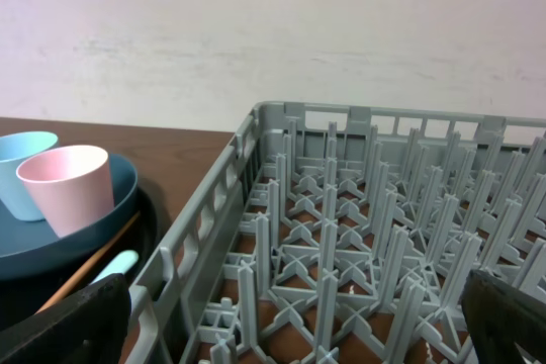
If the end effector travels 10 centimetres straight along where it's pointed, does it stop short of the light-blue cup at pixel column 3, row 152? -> yes
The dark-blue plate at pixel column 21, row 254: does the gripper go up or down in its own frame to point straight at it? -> down
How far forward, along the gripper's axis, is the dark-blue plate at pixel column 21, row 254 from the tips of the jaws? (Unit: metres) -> 0.144 metres
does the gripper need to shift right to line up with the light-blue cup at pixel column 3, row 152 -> no
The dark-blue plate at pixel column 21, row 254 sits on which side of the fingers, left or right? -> left
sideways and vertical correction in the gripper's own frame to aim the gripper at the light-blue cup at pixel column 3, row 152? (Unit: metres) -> left by 0.320 metres, down by 0.047 metres
